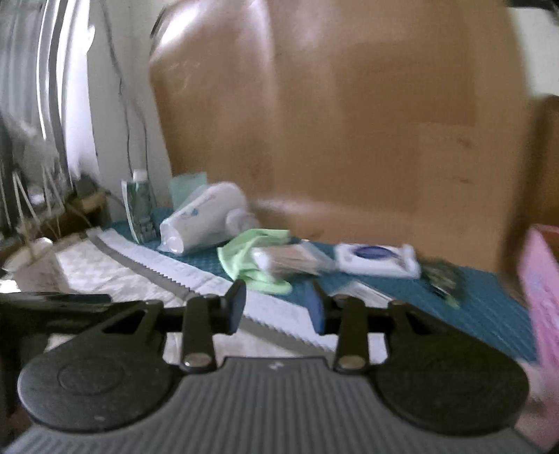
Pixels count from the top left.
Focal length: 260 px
> How far does the camera sit from the spot at column 489, row 307 in cm?
19.6
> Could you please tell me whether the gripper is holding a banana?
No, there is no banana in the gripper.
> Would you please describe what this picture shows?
A black gripper is in front of a table with a light green cloth, a white roll-like item and several other packs and objects, with a brown panel standing behind them.
> From where the camera stands, is the spot at column 377, row 260 or the plastic-wrapped white roll at column 199, row 219 closer?
spot at column 377, row 260
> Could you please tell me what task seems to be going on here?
A gripper seems to be approaching a table of assorted items, perhaps to pick up or tidy something.
> What depth would a depth sensor at the camera report for pixel column 378, row 56 in cm?
28.0
